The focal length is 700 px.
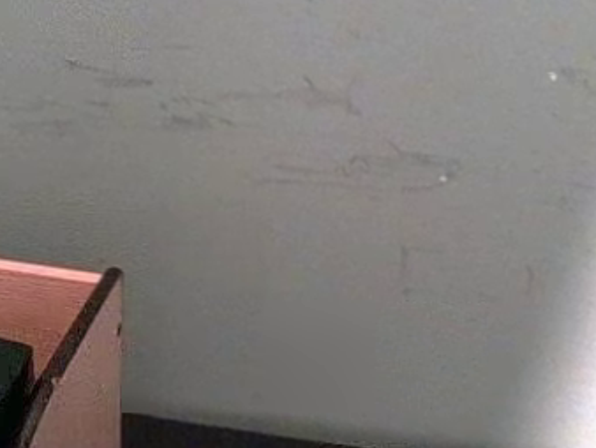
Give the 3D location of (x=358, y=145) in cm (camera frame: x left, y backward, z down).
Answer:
(-2.7, -32.3, -3.5)

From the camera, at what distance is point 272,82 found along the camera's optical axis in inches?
12.27

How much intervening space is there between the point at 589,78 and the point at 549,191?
5.3cm

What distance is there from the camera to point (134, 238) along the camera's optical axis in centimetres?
34.5

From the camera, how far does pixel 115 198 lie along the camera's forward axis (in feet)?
1.105

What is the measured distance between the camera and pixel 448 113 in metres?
0.316

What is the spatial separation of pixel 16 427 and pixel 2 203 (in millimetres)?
193

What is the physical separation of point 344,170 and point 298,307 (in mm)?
78

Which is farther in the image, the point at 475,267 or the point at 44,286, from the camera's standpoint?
the point at 475,267

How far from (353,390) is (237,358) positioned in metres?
0.067

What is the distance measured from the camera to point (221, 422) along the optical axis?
0.391 meters

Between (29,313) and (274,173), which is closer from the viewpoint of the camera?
(29,313)

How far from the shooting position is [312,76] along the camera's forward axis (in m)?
0.310

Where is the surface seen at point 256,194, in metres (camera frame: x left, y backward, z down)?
(0.020, -0.334, -0.014)

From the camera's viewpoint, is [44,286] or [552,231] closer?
[44,286]

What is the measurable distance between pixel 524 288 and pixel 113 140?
213 mm

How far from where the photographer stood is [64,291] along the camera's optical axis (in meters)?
0.242

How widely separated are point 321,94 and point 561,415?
0.722ft

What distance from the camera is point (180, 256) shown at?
0.349 metres

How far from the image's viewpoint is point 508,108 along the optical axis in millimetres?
314

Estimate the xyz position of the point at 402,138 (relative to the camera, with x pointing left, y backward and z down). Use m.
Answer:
(-0.047, -0.321, -0.038)
